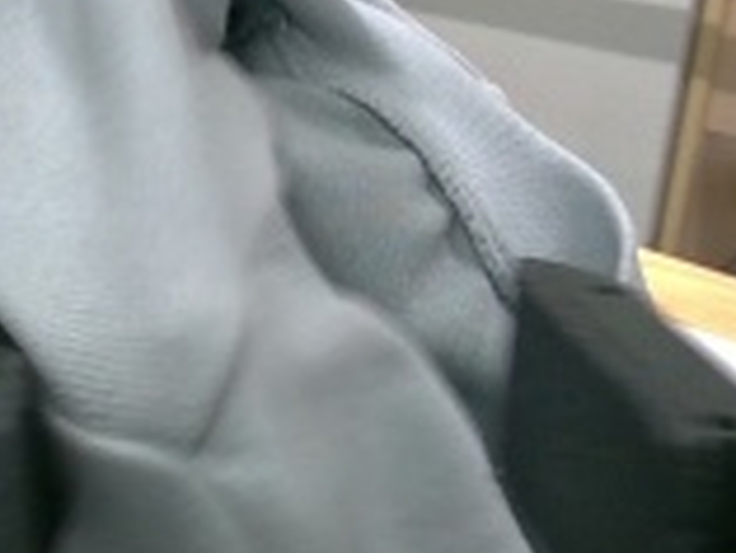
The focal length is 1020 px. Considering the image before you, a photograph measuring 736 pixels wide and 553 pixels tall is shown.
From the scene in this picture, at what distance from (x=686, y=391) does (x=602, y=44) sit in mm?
1399

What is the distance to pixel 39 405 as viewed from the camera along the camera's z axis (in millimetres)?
86

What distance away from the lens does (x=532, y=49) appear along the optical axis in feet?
4.86

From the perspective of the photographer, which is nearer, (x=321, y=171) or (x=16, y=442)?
(x=16, y=442)

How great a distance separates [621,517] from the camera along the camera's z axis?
0.289 feet

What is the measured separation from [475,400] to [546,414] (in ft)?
0.09

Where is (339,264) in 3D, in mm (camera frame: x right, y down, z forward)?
(-4, -2, 145)

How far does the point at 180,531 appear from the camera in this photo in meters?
0.09

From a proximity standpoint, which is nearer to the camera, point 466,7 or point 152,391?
point 152,391

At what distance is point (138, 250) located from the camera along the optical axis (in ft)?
0.30

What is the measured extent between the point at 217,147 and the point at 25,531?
4.5 cm

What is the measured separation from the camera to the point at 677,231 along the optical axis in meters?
1.48

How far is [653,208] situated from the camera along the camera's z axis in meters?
1.47

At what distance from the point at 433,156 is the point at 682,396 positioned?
0.07 meters

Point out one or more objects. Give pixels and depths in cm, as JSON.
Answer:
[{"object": "hanging garment", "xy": [152, 185], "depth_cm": 9.2}]

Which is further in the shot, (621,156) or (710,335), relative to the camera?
(621,156)

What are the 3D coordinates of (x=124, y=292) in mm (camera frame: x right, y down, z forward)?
(-22, 1, 89)

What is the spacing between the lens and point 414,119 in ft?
0.50
